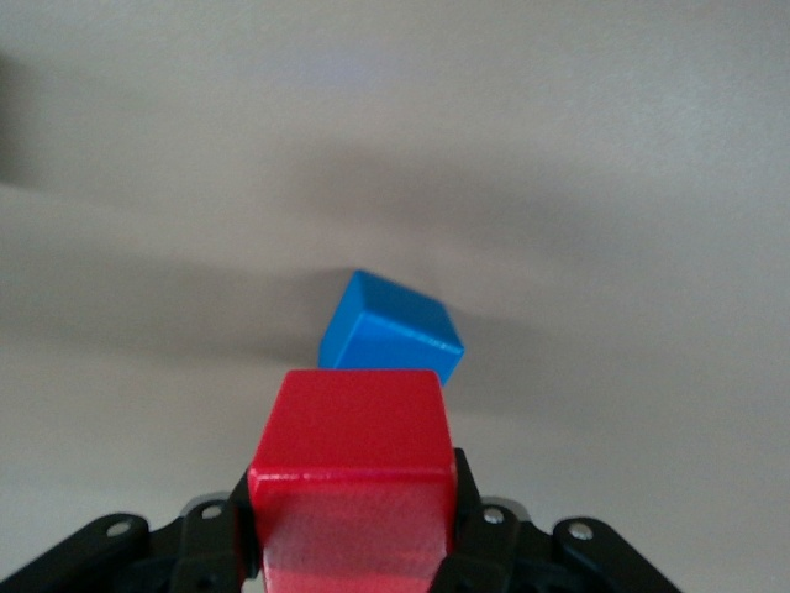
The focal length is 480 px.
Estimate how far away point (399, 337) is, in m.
0.198
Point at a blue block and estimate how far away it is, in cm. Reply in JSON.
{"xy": [385, 326], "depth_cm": 19.6}
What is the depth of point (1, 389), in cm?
23.8
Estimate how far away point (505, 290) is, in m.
0.246
